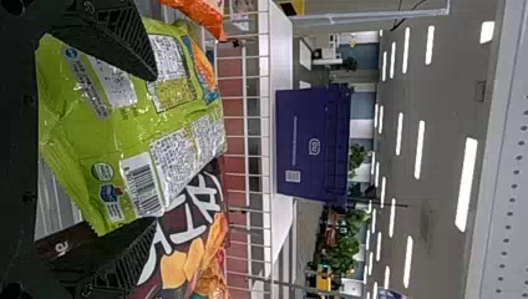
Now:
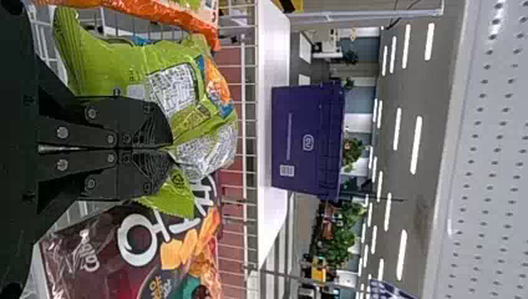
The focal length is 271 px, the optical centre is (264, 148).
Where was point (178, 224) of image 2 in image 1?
[181, 233]
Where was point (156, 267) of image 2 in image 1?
[156, 286]
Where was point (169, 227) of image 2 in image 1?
[171, 236]
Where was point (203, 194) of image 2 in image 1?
[208, 198]
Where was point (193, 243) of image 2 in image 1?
[199, 255]
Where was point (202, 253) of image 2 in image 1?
[209, 267]
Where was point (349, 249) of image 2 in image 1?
[354, 257]
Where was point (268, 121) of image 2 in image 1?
[272, 125]
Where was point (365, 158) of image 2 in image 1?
[367, 164]
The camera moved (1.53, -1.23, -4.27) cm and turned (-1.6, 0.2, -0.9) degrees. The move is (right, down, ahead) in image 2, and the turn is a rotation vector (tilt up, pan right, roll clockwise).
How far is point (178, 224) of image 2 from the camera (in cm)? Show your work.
Match in image 1: (181, 233)
Lens distortion: small
Without the rotation = (181, 233) rotated by (1.6, -0.2, 0.9) degrees = (179, 224)
Shift in x = 179 - 178 = 1 px, too small to triangulate
Depth by eye ≈ 28.7 cm
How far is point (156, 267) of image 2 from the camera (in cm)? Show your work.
Match in image 1: (156, 286)
Lens distortion: small
Without the rotation = (156, 286) rotated by (1.6, -0.2, 0.9) degrees = (154, 275)
Shift in y = 275 - 267 = 8 px, too small to triangulate
Depth by eye ≈ 26.1 cm
